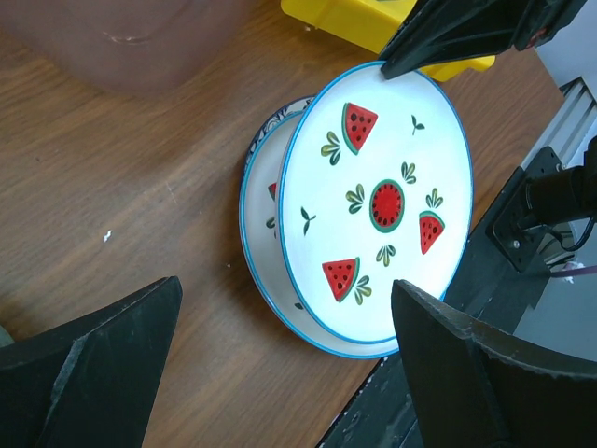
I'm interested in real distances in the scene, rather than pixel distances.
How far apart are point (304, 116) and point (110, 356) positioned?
0.168 meters

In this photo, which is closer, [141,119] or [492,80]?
[141,119]

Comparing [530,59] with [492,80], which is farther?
[530,59]

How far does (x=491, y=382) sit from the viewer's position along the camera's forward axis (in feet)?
0.237

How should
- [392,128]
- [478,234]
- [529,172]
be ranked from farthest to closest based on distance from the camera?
[529,172] → [478,234] → [392,128]

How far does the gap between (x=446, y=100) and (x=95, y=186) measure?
27.3 cm

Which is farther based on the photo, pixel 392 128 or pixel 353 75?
pixel 392 128

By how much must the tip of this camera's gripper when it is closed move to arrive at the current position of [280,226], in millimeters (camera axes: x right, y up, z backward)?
(-6, 25, -71)

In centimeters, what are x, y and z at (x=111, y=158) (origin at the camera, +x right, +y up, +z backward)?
(-14.1, 5.0, -26.3)

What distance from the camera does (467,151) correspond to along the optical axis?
1.037ft

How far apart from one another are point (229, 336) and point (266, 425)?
73 millimetres

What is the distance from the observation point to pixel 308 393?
0.965ft

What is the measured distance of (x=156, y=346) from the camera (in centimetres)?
12.3

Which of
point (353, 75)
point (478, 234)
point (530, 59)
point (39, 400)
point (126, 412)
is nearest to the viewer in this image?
point (39, 400)

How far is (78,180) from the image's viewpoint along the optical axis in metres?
0.250

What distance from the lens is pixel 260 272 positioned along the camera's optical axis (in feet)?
0.772

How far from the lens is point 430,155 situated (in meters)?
0.302

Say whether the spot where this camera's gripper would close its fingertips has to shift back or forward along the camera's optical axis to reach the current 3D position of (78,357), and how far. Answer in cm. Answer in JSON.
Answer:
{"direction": "back", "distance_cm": 6.8}

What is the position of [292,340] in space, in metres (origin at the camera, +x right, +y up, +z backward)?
(-0.010, -0.092, -0.296)

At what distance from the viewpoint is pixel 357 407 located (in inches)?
12.15

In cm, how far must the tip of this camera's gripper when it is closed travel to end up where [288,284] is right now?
8.7

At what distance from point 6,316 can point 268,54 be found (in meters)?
0.288

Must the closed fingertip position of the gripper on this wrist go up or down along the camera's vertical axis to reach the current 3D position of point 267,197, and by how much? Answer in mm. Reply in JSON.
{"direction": "up", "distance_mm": 44}

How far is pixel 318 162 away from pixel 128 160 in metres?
0.143

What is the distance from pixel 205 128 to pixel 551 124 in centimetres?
52.2

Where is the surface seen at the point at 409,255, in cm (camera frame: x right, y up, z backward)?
(8.7, -2.3, -30.3)

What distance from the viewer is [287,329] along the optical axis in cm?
29.7
